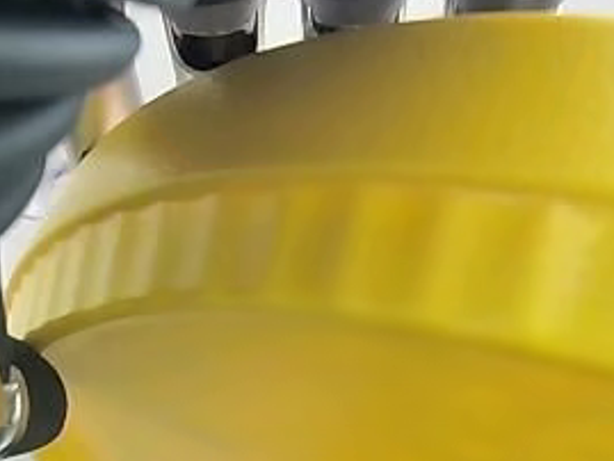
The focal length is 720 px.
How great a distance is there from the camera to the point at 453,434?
0.385ft

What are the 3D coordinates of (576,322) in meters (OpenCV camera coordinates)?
(0.023, 0.008, 0.061)

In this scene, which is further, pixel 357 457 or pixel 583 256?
pixel 357 457

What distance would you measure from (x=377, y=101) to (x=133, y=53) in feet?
0.083

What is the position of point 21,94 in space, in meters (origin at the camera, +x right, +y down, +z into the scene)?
(-0.024, -0.011, 0.061)

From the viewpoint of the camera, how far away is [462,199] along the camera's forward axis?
0.067m

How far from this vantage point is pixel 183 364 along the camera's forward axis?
0.120m

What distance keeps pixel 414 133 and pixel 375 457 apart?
0.081 metres

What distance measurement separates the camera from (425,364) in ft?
0.331

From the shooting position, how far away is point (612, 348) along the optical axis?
0.060m

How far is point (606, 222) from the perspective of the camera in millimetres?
62

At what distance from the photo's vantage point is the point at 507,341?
2.48 inches

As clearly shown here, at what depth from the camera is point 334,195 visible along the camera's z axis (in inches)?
2.88

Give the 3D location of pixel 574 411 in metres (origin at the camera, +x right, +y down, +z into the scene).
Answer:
(0.038, 0.026, 0.102)

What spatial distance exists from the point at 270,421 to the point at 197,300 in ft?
0.197

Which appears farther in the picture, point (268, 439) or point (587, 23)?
point (268, 439)

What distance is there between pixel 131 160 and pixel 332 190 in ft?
0.115

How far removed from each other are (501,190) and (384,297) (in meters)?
0.014

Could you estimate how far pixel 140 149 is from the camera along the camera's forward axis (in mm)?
96
